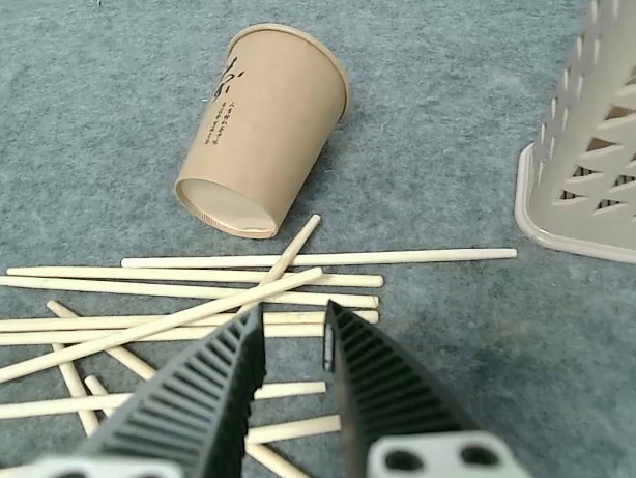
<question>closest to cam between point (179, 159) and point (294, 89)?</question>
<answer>point (294, 89)</answer>
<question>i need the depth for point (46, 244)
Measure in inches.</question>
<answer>9.7 inches</answer>
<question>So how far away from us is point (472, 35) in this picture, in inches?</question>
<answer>11.9 inches</answer>
